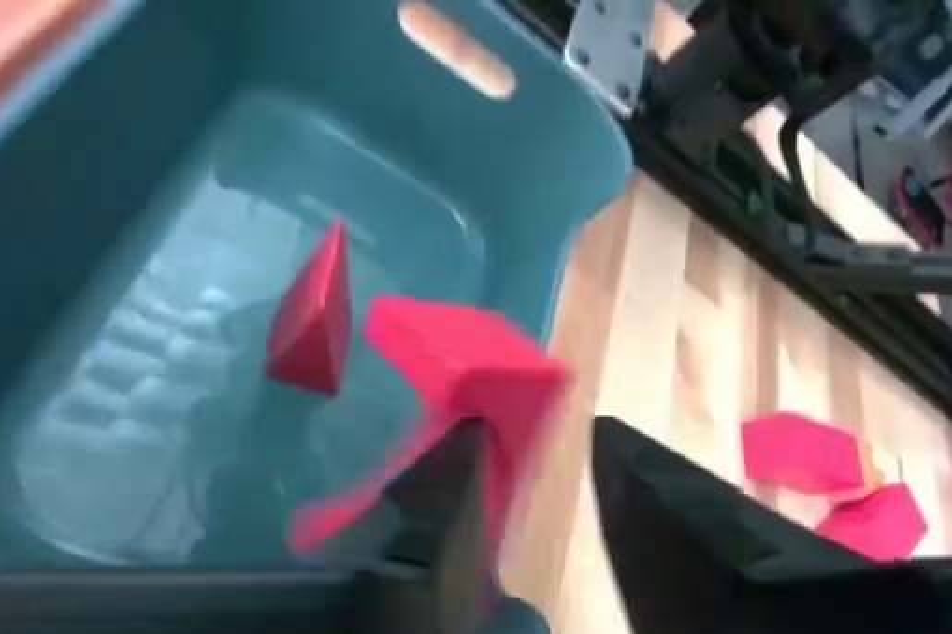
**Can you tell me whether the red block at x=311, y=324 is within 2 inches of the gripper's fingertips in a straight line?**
no

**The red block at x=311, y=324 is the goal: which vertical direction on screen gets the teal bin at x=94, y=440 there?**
up

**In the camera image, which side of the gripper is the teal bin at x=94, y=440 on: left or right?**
left

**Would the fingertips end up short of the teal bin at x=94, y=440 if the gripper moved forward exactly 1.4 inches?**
yes

